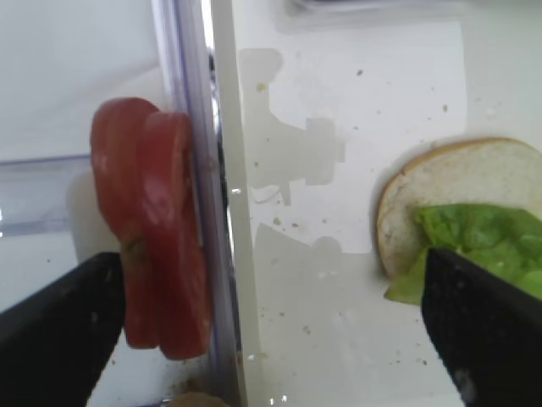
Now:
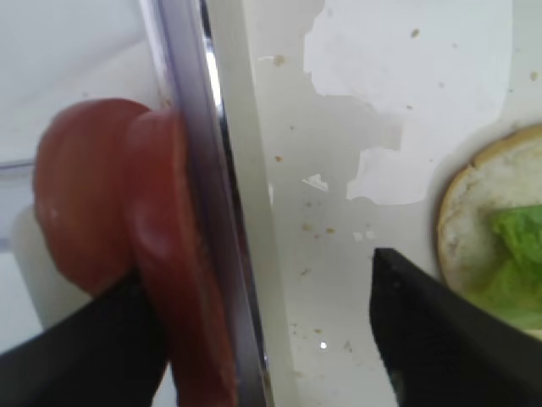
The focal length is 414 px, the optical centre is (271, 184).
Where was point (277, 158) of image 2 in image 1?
[255, 164]
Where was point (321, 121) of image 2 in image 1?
[290, 135]
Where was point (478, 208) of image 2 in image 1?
[406, 205]
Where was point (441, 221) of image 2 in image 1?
[380, 217]
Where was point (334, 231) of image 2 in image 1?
[298, 226]
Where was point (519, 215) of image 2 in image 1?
[436, 211]
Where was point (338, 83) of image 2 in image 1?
[303, 107]
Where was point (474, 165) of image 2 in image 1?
[403, 173]
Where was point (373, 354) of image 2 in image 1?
[328, 335]
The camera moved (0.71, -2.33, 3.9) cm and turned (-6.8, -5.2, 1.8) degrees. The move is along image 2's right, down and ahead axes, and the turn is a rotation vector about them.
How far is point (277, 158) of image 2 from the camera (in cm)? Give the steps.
Same point in image 1: (255, 164)
Lens distortion: small
With the camera's turn undone = (255, 164) rotated by (6.8, 5.2, -1.8) degrees = (291, 114)
Parallax in y = 114 - 158 = -44 px
Pixels from centre = 114 - 184 = -70 px
Depth = (focal length * move down - pixels from centre * move ahead) / parallax = (414 * (-2.33) - (-70) * 3.9) / (-44) = (-964.62 - (-273)) / (-44) = -691.62 / (-44) = 15.7 cm
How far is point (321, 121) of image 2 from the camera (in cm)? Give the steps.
Same point in image 1: (290, 135)
Lens distortion: small
With the camera's turn undone = (290, 135) rotated by (6.8, 5.2, -1.8) degrees = (326, 82)
Parallax in y = 82 - 121 = -39 px
Pixels from centre = 82 - 184 = -102 px
Depth = (focal length * move down - pixels from centre * move ahead) / parallax = (414 * (-2.33) - (-102) * 3.9) / (-39) = (-964.62 - (-397.8)) / (-39) = -566.82 / (-39) = 14.5 cm
